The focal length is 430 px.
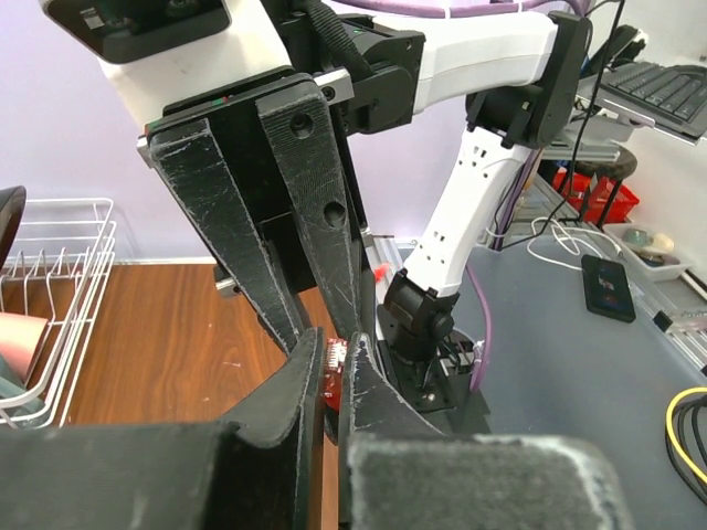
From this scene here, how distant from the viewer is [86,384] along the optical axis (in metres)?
0.54

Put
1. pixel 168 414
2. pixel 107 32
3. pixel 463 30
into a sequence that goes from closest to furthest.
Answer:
pixel 107 32 → pixel 463 30 → pixel 168 414

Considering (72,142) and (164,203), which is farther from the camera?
(164,203)

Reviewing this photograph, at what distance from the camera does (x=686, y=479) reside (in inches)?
21.07

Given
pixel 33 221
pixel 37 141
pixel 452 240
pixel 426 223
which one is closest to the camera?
pixel 452 240

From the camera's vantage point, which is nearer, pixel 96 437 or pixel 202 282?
pixel 96 437

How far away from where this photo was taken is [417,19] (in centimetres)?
31.3

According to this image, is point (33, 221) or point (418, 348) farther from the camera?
point (33, 221)

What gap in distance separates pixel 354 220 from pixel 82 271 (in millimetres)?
684

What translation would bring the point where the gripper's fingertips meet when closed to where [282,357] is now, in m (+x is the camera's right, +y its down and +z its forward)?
(-0.103, 0.102, 0.465)

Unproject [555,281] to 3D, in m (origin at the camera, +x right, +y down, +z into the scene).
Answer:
(0.374, 0.024, 0.824)

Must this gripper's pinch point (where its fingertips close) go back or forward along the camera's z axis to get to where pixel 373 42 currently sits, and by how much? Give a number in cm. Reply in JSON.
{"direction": "forward", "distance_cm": 9.9}

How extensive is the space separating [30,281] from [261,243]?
70.2 cm

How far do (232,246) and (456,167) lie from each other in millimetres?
375

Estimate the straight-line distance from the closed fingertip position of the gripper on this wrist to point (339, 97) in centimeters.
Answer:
9.1

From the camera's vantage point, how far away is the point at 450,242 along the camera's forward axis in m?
0.49

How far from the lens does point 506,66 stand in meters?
0.36

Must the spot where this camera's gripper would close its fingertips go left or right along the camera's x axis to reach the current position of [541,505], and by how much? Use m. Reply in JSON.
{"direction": "right", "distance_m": 0.021}

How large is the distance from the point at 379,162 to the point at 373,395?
28.09 inches

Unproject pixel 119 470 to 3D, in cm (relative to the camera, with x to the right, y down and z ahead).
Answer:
(-1.7, 1.4, 3.0)

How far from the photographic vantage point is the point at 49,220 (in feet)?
2.29

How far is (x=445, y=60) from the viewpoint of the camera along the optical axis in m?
0.30

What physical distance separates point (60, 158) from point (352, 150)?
463mm

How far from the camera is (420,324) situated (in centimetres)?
53.7

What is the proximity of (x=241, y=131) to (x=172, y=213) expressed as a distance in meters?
0.67

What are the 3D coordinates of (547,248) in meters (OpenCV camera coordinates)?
(0.392, -0.041, 0.901)

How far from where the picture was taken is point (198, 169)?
0.14 metres
